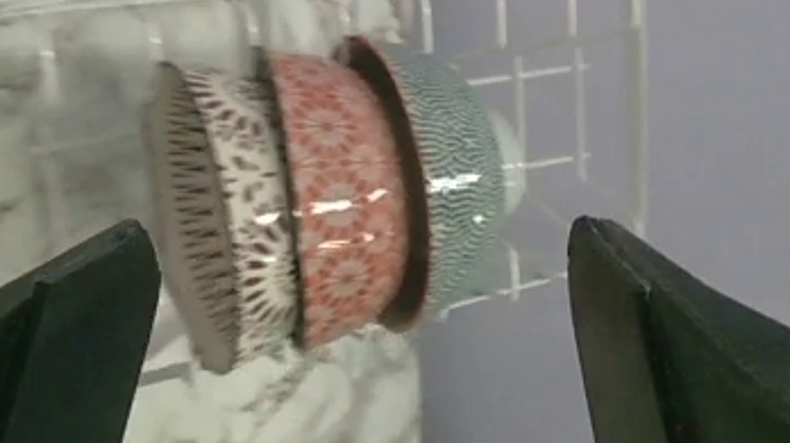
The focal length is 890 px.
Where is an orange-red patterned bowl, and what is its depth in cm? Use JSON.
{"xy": [353, 223], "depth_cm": 28.9}
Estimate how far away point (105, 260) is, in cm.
12.4
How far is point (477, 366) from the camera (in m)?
0.75
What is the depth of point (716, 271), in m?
0.68
